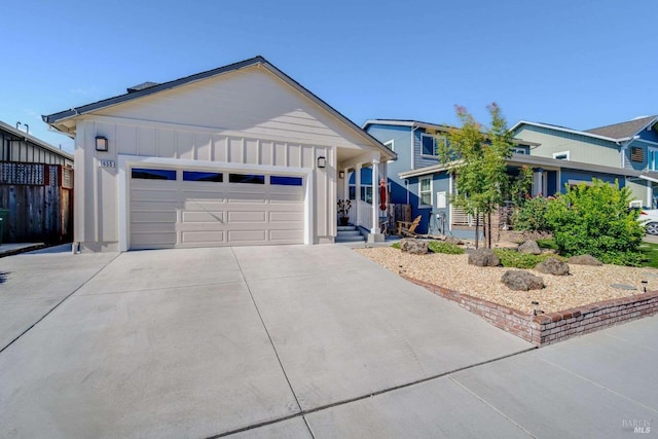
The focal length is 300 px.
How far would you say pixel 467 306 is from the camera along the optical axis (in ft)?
14.2

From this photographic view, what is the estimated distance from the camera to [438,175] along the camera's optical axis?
14523 millimetres

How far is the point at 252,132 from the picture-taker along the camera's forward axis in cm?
827

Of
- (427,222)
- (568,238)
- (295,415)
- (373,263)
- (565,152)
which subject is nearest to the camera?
(295,415)

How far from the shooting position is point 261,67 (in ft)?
27.5

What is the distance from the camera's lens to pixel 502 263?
655 cm

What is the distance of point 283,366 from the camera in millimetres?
2869

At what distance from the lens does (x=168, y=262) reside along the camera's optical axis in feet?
20.2

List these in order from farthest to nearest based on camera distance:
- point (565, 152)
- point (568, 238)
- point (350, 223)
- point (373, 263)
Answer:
point (565, 152)
point (350, 223)
point (568, 238)
point (373, 263)

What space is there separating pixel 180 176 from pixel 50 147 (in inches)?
407

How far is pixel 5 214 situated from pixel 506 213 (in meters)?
16.5

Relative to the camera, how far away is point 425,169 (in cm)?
1462

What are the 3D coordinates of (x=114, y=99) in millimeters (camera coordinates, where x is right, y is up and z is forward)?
(-4966, 2787, 6922)

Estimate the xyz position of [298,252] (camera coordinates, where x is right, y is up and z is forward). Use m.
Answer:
(-0.77, -0.84, 7.60)

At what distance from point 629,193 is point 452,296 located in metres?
6.46

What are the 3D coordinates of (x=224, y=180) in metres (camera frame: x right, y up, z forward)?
(-2.83, 1.06, 8.10)

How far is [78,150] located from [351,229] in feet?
25.8

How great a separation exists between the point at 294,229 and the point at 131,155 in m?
4.50

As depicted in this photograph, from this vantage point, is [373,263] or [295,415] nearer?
[295,415]

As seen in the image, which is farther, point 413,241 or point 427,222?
point 427,222

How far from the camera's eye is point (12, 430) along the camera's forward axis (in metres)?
1.99

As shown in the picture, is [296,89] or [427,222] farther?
[427,222]

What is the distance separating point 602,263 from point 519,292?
414cm
